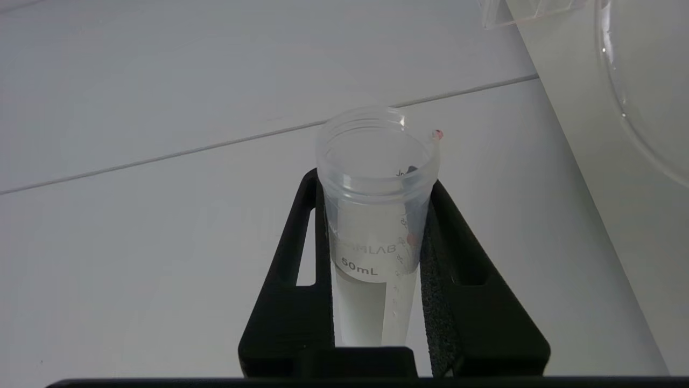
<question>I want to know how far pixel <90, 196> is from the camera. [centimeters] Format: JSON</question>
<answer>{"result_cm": 43.3}</answer>
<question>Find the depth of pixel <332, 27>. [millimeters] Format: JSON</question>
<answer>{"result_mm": 443}</answer>
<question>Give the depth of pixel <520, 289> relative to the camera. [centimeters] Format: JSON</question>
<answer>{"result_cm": 30.2}</answer>
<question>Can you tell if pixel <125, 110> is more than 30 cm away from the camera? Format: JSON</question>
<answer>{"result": true}</answer>
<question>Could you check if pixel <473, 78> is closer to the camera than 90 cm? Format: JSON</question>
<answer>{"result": true}</answer>
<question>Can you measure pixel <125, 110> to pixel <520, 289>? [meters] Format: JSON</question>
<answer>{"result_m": 0.519}</answer>
